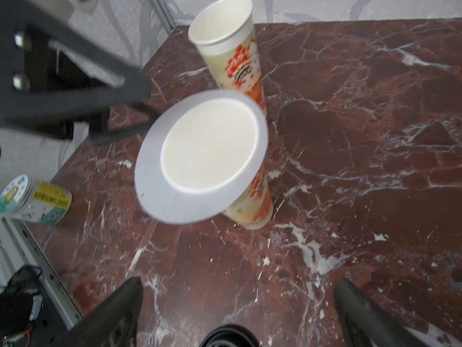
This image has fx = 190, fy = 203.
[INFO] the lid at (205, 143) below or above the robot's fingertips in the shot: above
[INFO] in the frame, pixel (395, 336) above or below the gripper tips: below
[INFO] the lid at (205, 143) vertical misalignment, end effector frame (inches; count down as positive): -1.4
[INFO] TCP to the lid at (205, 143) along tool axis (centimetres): 9.5
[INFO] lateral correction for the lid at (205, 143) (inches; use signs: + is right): -1.1
